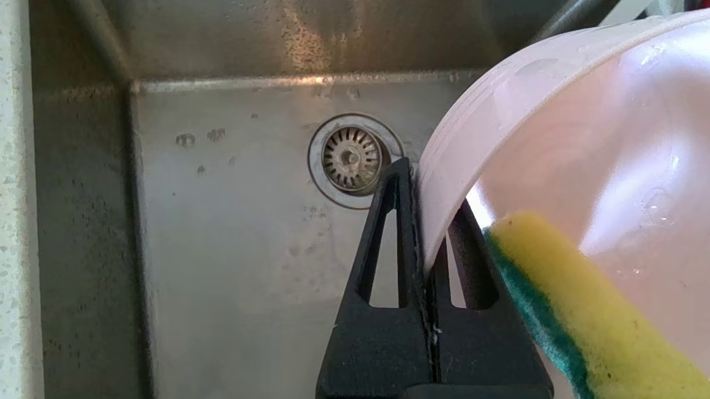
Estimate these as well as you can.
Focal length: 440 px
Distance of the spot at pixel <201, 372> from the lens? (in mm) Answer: Its depth is about 433 millimeters.
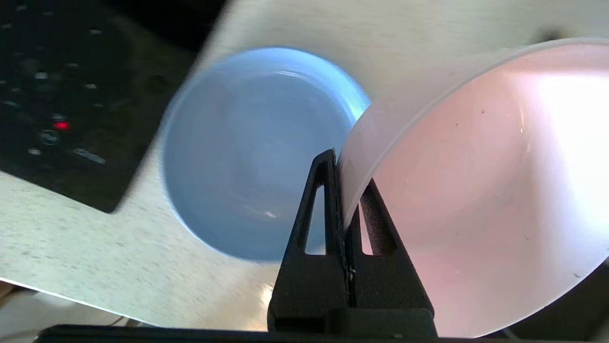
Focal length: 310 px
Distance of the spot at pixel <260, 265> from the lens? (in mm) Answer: Its depth is about 335 millimeters.
